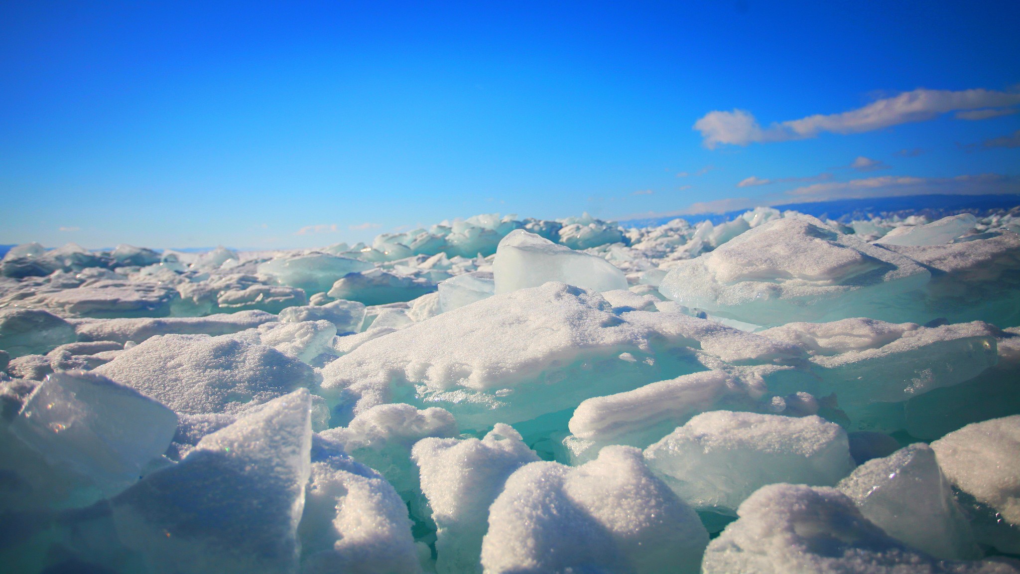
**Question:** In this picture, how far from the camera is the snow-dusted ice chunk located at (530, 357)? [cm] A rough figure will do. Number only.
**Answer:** 101

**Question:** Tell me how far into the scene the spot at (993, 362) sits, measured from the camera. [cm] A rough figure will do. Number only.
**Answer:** 99

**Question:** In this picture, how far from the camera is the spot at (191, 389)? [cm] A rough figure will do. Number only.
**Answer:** 101

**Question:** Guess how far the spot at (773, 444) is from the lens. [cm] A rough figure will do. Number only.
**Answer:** 77

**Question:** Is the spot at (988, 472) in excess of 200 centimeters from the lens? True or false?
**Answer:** False.

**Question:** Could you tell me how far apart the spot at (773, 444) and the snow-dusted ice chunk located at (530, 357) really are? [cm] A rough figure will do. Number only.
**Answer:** 44

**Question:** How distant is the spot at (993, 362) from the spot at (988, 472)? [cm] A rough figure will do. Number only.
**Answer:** 34

